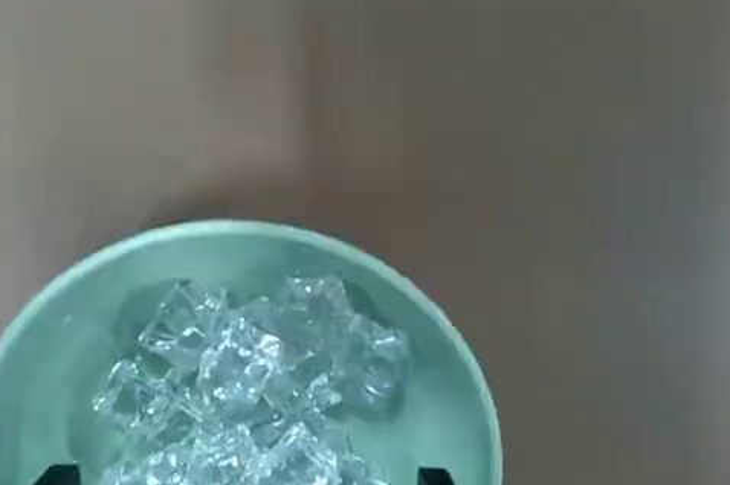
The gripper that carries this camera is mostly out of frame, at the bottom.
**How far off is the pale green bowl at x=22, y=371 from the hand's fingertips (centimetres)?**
6.5cm

